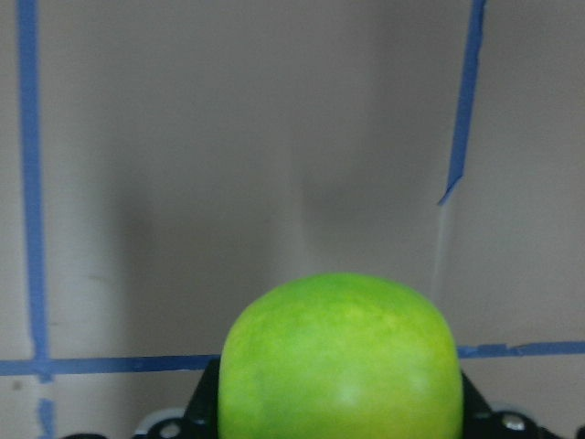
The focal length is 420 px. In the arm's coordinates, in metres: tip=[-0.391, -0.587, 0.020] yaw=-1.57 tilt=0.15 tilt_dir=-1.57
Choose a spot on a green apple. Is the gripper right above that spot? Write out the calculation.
Green apple: at (338, 356)
Where the gripper would land: (327, 373)
Offset right in the image: about -0.003 m
Offset up in the image: about 0.019 m
Image right, in the arm's axes = (cos(yaw), sin(yaw)) = (cos(-1.57), sin(-1.57)) = (0.001, -1.000)
Image up, in the arm's axes = (-sin(yaw), cos(yaw)) = (1.000, 0.001)
Move = offset right * image right + offset up * image up = -0.003 * (0.001, -1.000) + 0.019 * (1.000, 0.001) = (0.019, 0.003) m
New position = tip + move = (-0.391, -0.587) + (0.019, 0.003) = (-0.372, -0.584) m
Length of the move = sqrt(0.019^2 + 0.003^2) = 0.019 m
Lined up (within 0.02 m)? 0.019 < 0.02, so yes
